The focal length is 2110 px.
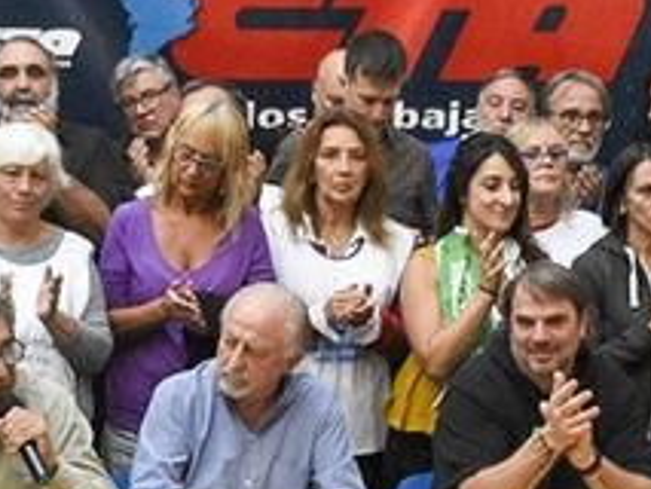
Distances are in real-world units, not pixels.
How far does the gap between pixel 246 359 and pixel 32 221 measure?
82 centimetres

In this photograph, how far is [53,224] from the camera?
5163 millimetres

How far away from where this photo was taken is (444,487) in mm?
4655

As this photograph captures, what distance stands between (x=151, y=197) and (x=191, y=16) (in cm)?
177

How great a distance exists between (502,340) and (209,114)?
0.88 metres

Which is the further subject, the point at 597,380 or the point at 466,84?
the point at 466,84

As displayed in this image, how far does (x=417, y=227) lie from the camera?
5.59 metres

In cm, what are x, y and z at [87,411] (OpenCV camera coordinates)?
(-56, 39, 497)

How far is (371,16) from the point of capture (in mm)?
7103

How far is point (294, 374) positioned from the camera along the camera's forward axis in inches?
176

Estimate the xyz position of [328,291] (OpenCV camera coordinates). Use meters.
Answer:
(0.01, 0.11, 5.07)

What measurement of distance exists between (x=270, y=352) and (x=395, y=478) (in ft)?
3.04

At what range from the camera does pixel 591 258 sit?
17.4 feet

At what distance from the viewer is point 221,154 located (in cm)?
497

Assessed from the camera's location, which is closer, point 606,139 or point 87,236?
point 87,236

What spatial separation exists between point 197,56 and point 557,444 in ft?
9.34

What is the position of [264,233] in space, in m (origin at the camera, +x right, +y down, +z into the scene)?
(-0.15, -0.03, 5.09)

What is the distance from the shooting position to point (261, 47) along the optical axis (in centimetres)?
697

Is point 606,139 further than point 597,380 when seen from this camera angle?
Yes

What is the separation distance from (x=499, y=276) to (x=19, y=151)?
1.15 m

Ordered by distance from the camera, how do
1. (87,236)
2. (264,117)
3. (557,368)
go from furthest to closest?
(264,117)
(87,236)
(557,368)

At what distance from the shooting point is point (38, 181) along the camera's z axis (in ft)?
15.8

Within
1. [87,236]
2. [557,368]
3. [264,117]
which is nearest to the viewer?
[557,368]
